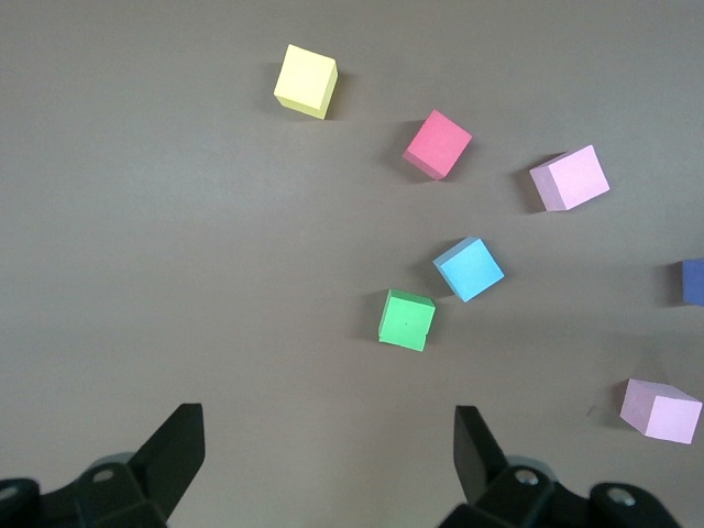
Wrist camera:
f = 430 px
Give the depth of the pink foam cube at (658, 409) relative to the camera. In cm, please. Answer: 56 centimeters
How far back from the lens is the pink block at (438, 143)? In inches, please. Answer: 21 inches
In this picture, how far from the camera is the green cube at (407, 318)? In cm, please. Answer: 55 centimeters
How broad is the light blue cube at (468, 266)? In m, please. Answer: 0.06 meters
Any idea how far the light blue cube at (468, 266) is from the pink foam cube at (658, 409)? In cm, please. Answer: 32 centimeters
